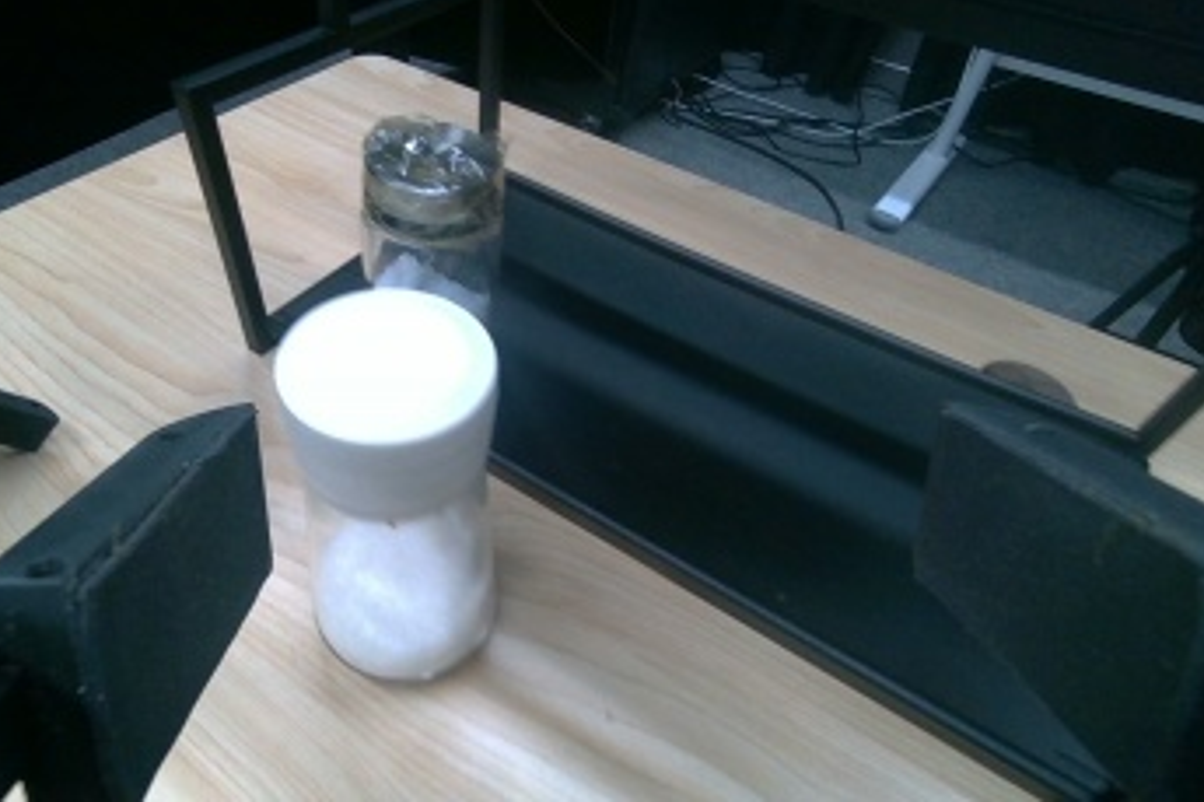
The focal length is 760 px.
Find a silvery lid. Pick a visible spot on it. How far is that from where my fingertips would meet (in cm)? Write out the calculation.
Where the fingertips would meet: at (577, 426), depth ≈ 11.2 cm
Silvery lid: at (428, 155), depth ≈ 28.5 cm
Forward = object depth - fingertip depth = 28.5 - 11.2 = 17.3 cm
Right of the fingertips ≈ -4.2 cm
Down from the fingertips ≈ -9.1 cm
Straight-line distance = √(forward² + right² + down²) = √(17.3² + (-4.2)² + (-9.1)²) = 20.0 cm
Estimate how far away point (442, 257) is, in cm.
29.8
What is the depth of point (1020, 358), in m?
0.421
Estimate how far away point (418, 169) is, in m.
0.281
